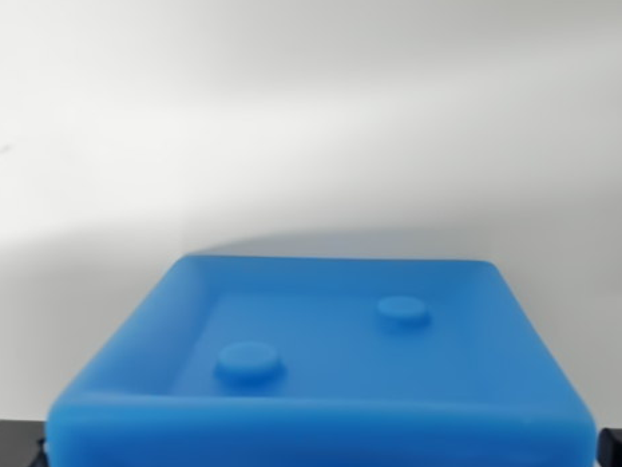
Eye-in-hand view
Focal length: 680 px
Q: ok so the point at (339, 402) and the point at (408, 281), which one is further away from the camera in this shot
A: point at (408, 281)
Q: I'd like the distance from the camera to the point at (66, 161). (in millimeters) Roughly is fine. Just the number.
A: 110
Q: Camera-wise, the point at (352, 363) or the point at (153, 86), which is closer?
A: point at (352, 363)
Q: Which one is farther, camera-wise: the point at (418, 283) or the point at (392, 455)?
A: point at (418, 283)
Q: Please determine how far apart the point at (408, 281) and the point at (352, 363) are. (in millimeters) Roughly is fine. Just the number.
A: 26
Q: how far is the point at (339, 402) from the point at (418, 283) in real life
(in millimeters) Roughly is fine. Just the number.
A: 36
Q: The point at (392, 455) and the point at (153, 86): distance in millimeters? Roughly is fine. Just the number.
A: 67
